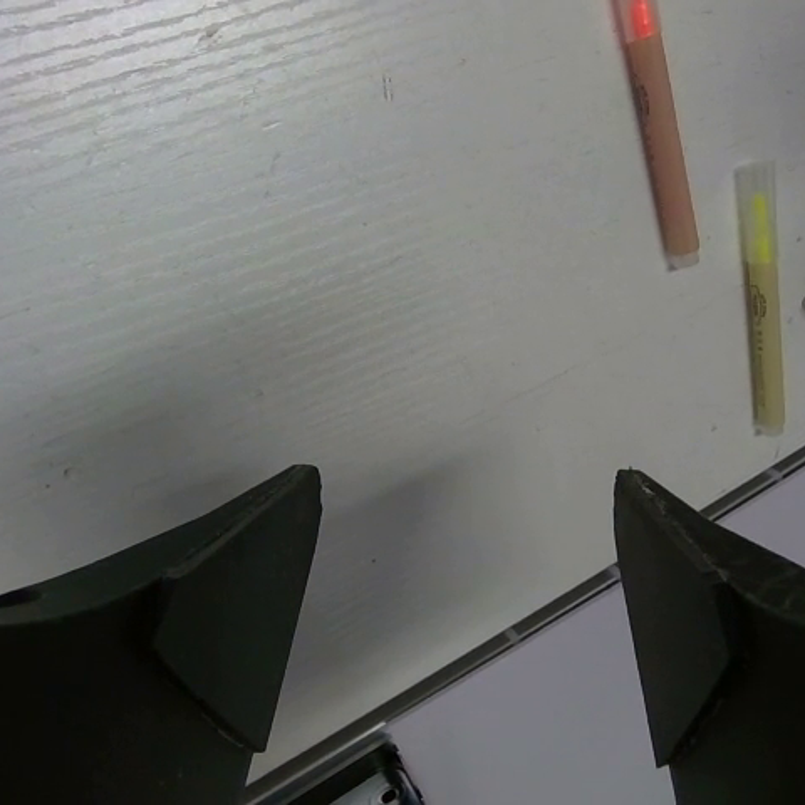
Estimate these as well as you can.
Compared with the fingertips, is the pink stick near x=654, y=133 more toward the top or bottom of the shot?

Top

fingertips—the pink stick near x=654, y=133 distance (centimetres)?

About 15.2 cm

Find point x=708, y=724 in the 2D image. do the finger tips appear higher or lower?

Higher

